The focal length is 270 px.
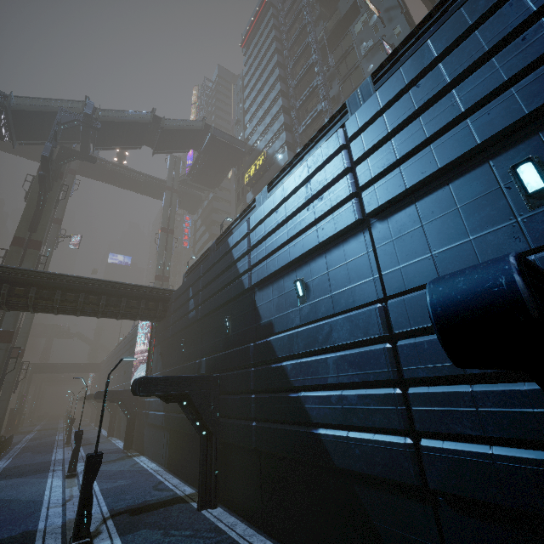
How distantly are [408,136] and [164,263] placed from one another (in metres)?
43.9

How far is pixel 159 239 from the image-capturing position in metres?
46.5

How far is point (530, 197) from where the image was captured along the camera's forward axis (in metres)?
4.70

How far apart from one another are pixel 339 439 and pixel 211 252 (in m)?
13.6

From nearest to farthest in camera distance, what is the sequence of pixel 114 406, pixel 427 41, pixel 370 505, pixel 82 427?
pixel 370 505
pixel 427 41
pixel 114 406
pixel 82 427

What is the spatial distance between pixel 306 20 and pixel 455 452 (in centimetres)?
4516

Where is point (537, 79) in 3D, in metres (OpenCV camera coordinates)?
(4.63, -3.36, 4.75)

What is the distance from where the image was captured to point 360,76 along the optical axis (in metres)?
27.3

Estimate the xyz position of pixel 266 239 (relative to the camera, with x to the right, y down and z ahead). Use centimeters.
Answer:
(-24, -142, 1178)

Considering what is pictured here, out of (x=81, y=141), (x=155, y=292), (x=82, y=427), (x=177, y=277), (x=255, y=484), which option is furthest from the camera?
(x=177, y=277)

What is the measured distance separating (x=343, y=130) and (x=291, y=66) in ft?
115

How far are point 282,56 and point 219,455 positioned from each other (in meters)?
47.9

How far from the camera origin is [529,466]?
3.99 meters

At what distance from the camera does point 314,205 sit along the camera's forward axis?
364 inches

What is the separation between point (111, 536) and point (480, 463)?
1135 centimetres

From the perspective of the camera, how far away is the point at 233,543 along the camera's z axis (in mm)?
8156

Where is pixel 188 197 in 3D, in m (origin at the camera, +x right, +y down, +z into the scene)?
(-17.17, -15.25, 55.78)

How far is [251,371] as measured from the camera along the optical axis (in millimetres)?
10586

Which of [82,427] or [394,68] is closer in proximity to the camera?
[394,68]

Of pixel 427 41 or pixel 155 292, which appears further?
pixel 155 292

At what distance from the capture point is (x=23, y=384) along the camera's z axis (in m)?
55.3

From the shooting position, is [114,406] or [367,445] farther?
[114,406]

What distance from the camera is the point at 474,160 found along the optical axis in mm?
5543
